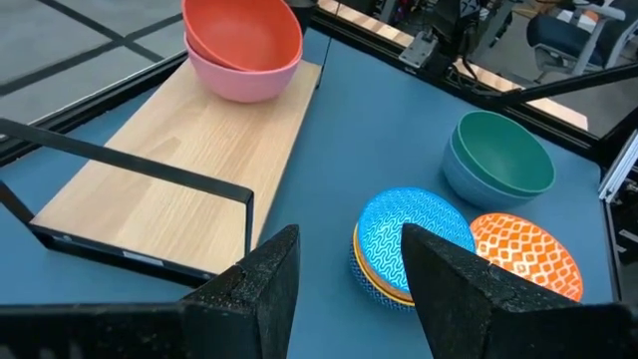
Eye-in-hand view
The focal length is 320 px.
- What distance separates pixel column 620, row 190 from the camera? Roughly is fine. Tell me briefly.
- I'd say 71 cm.
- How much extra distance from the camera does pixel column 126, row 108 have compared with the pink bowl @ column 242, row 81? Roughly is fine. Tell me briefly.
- Close to 7 cm.
